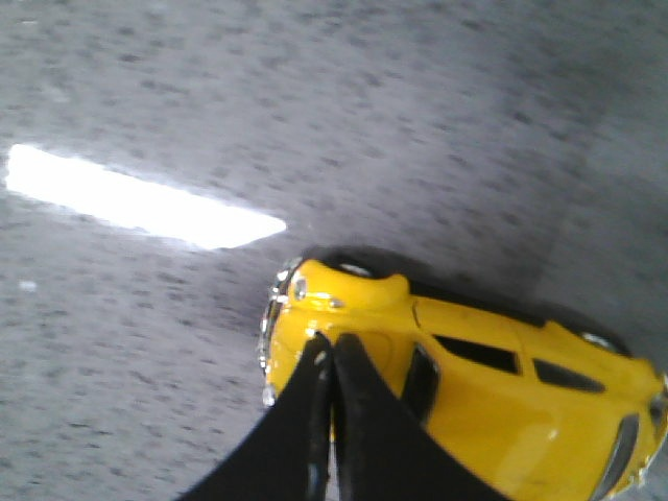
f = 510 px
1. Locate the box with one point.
I don't see the box anywhere in the frame.
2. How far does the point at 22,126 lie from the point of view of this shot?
~0.137 metres
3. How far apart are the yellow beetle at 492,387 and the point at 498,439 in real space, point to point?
~0.012 metres
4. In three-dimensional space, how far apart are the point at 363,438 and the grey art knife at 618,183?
I can't spot any grey art knife.
